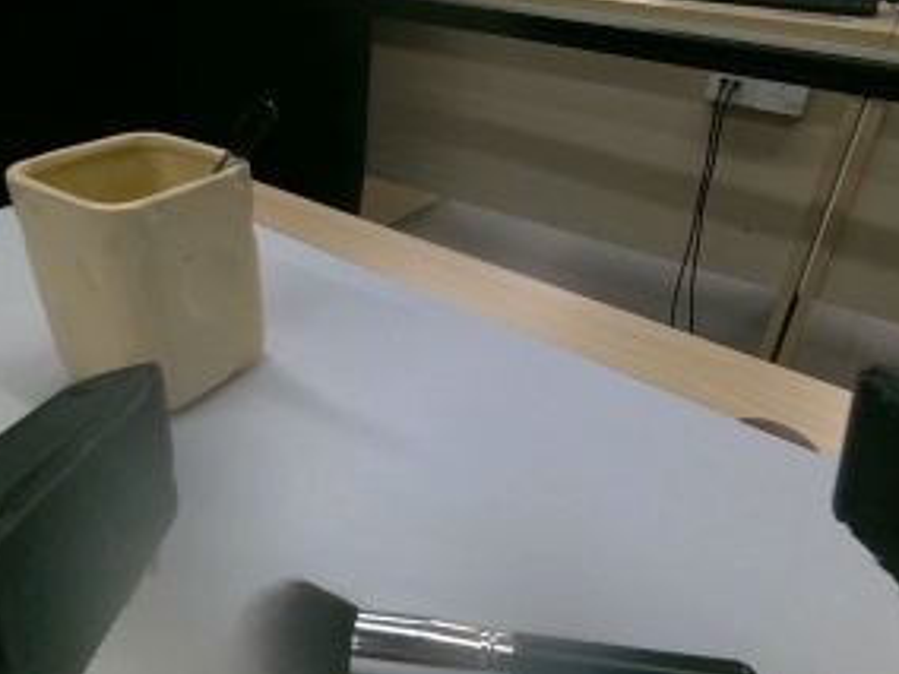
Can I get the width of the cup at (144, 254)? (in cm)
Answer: roughly 9.8 cm
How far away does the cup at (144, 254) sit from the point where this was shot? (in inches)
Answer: It's roughly 10.9 in from the lens.
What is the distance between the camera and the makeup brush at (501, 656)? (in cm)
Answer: Around 21.4 cm.
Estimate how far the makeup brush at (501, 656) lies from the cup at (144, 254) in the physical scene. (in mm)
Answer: I'd say 202 mm.
